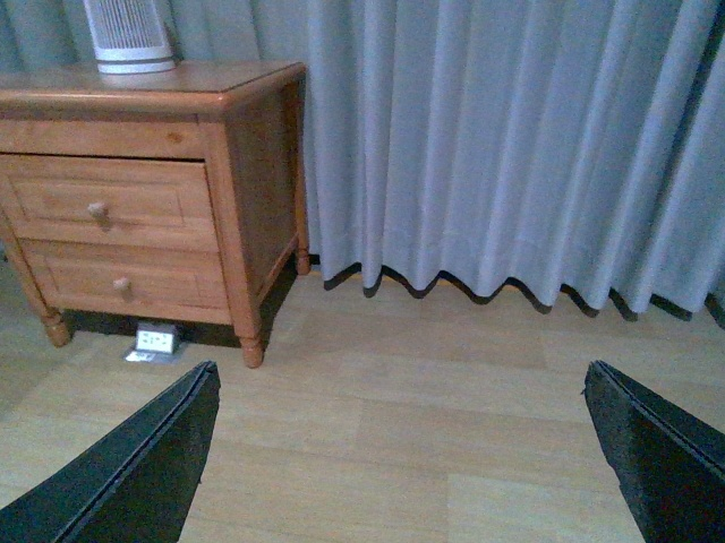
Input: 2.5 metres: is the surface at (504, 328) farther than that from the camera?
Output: nope
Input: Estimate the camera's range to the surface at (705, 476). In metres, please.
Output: 0.070 metres
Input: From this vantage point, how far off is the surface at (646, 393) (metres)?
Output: 0.086 metres
